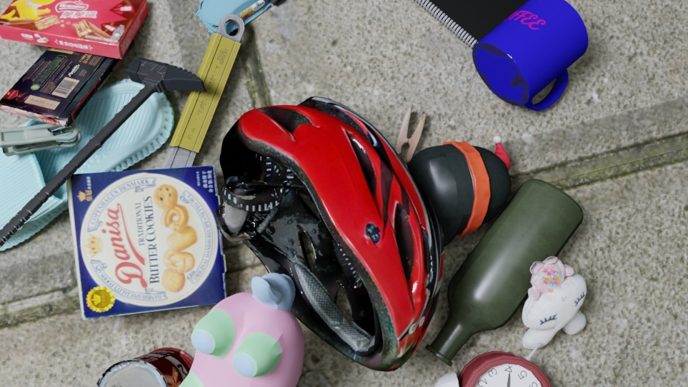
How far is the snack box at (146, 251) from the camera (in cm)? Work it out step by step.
Edges: (73, 249), (220, 233)
Real size: about 15.0 cm
Apparent size = sqrt((220 - 73)^2 + (249 - 233)^2) = 148 px
Focal length: about 660 px
Distance = focal length * real size / apparent size = 660 * 15.0 / 148 = 66.9 cm
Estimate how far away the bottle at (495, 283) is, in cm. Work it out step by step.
Edges: (560, 190), (438, 357)
Real size: about 21.3 cm
Apparent size = sqrt((560 - 438)^2 + (357 - 190)^2) = 207 px
Distance = focal length * real size / apparent size = 660 * 21.3 / 207 = 67.9 cm
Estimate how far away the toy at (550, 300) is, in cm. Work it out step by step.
Edges: (546, 257), (546, 344)
Real size: about 8.7 cm
Apparent size = 344 - 257 = 87 px
Distance = focal length * real size / apparent size = 660 * 8.7 / 87 = 66.0 cm
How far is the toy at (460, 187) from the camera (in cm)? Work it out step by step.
Edges: (435, 145), (474, 230)
Real size: about 9.6 cm
Apparent size = sqrt((474 - 435)^2 + (230 - 145)^2) = 94 px
Distance = focal length * real size / apparent size = 660 * 9.6 / 94 = 67.4 cm
